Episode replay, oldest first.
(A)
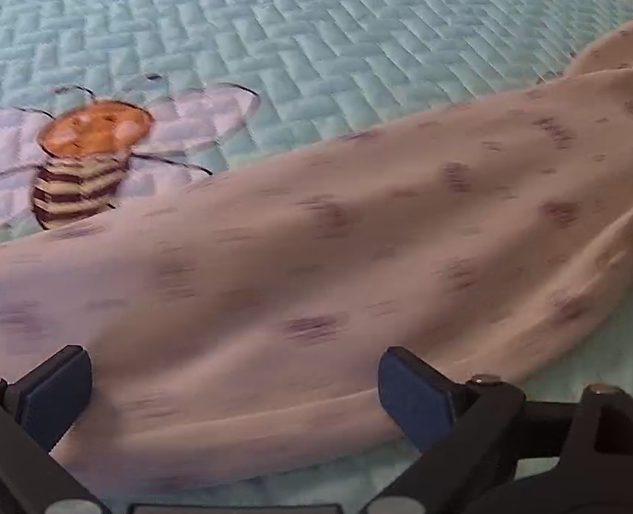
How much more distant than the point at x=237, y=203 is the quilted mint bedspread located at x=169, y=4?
about 130 millimetres
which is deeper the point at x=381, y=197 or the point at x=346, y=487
the point at x=381, y=197
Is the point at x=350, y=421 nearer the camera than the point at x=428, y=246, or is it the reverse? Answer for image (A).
the point at x=350, y=421
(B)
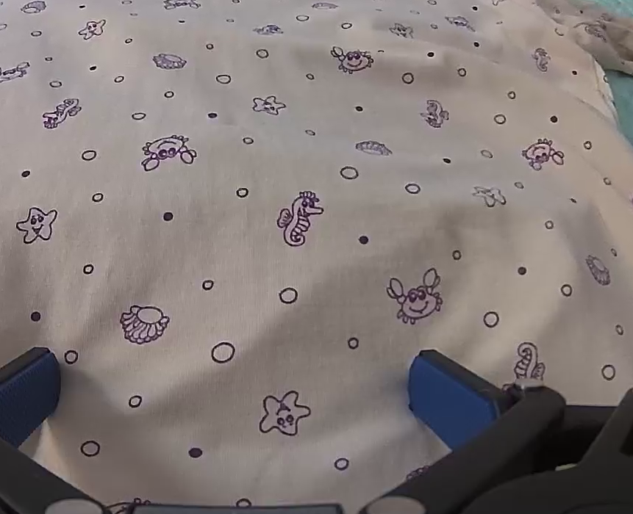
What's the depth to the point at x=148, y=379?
about 132 millimetres
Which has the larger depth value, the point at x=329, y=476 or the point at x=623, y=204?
the point at x=623, y=204
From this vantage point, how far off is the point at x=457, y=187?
about 188 millimetres
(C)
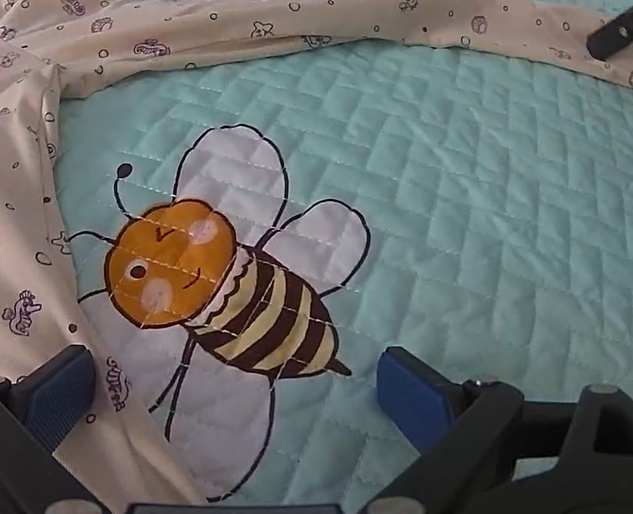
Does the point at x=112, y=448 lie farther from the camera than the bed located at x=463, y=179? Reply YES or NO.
NO
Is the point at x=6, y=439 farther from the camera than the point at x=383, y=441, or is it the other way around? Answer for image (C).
the point at x=383, y=441
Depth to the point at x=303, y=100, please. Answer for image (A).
about 253 millimetres
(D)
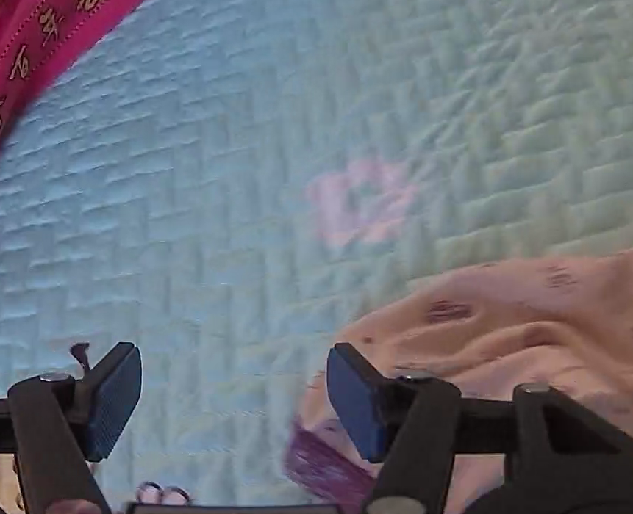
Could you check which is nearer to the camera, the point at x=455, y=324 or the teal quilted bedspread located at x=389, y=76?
the point at x=455, y=324
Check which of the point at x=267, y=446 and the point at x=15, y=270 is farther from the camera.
the point at x=15, y=270
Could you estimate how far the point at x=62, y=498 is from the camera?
about 61 millimetres
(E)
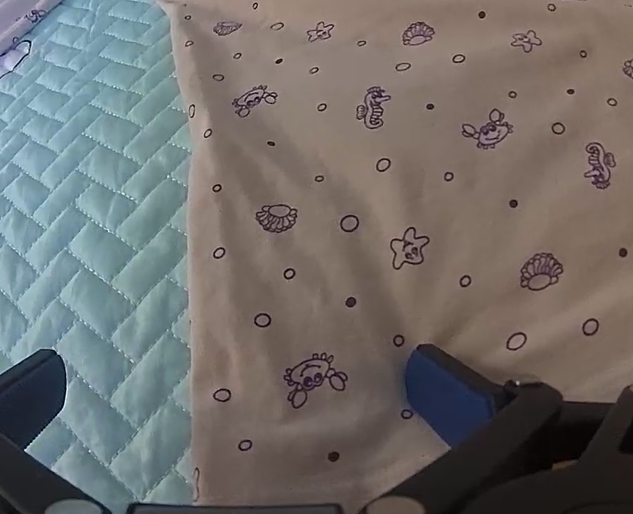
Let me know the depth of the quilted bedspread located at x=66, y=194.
about 207 millimetres
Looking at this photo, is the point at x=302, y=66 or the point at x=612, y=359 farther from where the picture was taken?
the point at x=302, y=66
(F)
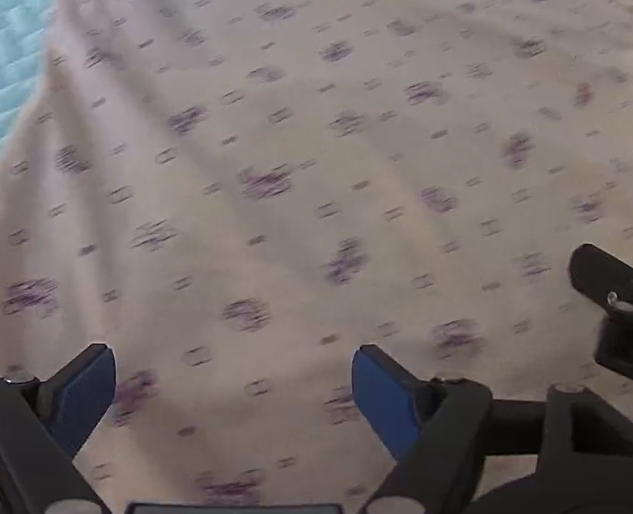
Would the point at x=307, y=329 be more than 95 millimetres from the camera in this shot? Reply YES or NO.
YES
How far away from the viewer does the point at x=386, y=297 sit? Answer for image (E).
about 152 millimetres
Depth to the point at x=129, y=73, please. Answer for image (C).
about 242 millimetres
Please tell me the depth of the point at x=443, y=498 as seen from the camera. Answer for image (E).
about 67 millimetres
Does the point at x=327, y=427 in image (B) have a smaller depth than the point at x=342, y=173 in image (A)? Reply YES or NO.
YES
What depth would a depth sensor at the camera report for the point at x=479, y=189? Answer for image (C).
about 218 millimetres
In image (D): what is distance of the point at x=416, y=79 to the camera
about 257 millimetres
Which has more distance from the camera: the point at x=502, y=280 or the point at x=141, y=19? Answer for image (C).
the point at x=141, y=19
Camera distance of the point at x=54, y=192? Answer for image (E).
about 210 millimetres
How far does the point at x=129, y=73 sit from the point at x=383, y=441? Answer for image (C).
about 200 millimetres
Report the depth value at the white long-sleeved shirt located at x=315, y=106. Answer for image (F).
about 226 millimetres
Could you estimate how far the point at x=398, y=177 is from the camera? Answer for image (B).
about 185 millimetres
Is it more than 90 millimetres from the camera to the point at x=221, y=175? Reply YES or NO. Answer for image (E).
YES
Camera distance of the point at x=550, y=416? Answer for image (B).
about 86 millimetres
